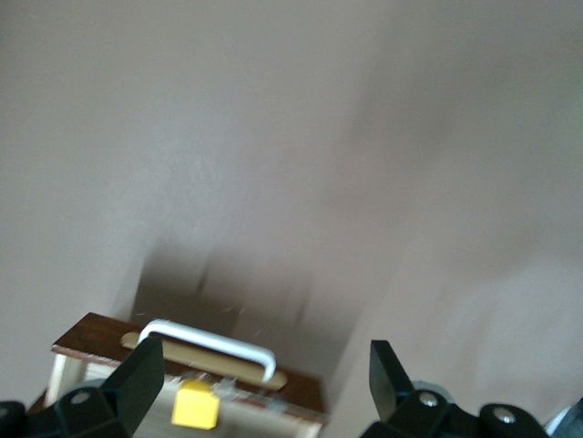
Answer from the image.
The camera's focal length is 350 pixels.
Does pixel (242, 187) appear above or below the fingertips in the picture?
above
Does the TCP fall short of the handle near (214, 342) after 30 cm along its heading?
no
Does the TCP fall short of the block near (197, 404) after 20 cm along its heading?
yes
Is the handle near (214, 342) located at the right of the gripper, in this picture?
no
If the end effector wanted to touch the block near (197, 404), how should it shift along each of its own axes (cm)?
10.5 to the left, then 19.5 down, then 24.4 forward
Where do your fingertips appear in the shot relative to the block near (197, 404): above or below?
above
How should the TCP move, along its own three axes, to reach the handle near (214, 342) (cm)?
8.2 to the left, then 11.7 down, then 24.9 forward
